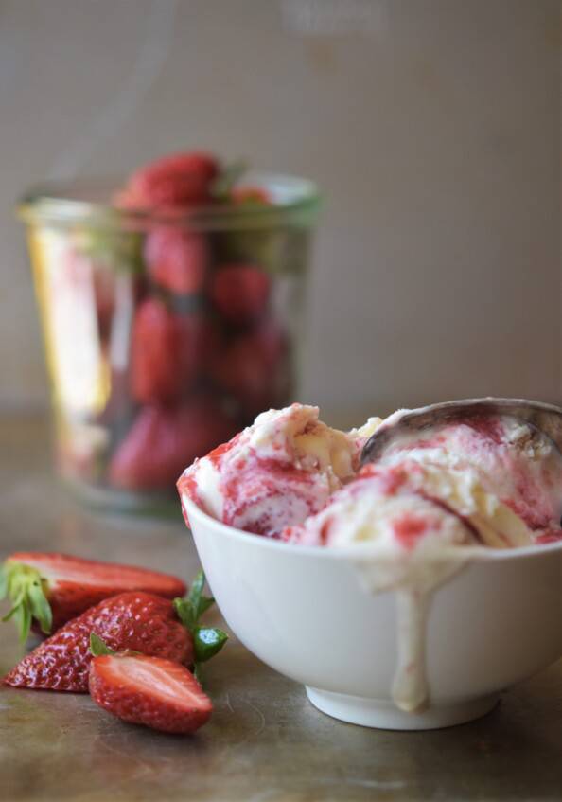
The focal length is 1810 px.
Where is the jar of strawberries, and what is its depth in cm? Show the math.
Location: (166, 317)
Edge pixels: (98, 505), (218, 161)
Apparent span = √((218 - 98)² + (505 - 161)²) = 364 px
Physical span ≈ 13.6 cm
Depth = focal length × physical span / apparent span = 1810 × 13.6 / 364 = 67.6 cm
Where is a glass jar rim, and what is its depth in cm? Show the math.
Location: (207, 217)
Edge pixels: (17, 208), (318, 205)
Apparent span = √((318 - 17)² + (208 - 205)²) = 301 px
Physical span ≈ 11.3 cm
Depth = focal length × physical span / apparent span = 1810 × 11.3 / 301 = 68.0 cm
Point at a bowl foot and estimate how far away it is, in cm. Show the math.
Location: (395, 715)
Edge pixels: (312, 703), (484, 715)
Apparent span = √((484 - 312)² + (715 - 703)²) = 172 px
Physical span ≈ 4.5 cm
Depth = focal length × physical span / apparent span = 1810 × 4.5 / 172 = 47.4 cm
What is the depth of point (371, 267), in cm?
86.5
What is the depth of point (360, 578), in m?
0.45
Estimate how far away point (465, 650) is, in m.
0.46
